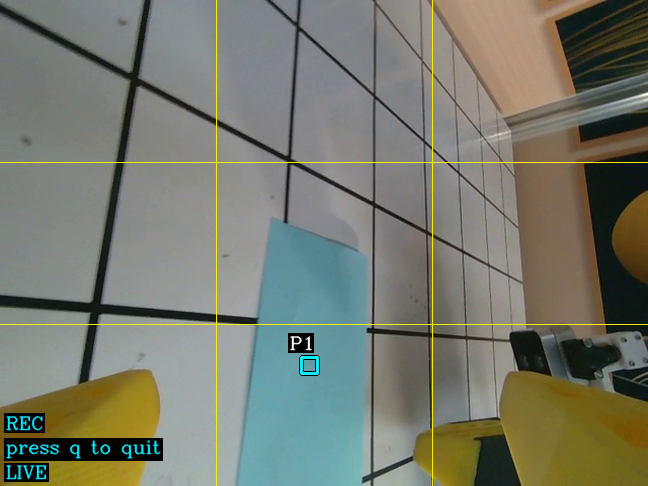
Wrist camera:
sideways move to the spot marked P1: Left: 10 mm.
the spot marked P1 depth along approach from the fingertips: 116 mm.
